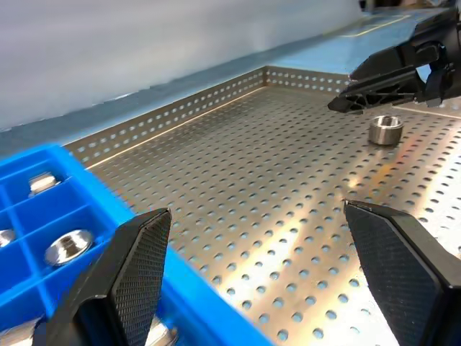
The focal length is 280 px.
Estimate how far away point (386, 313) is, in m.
0.080
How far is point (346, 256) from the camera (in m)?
0.218
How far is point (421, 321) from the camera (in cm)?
6.5
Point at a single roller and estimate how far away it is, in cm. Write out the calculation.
Pixel: (385, 130)
Opposite edges: (369, 128), (401, 132)
Size in pixels = √((401 − 369)² + (132 − 128)²) = 32 px
Physical size ≈ 3.7 cm
Distance from the camera = focal length × physical size / size in pixels = 280 × 3.7 / 32 = 32.4 cm
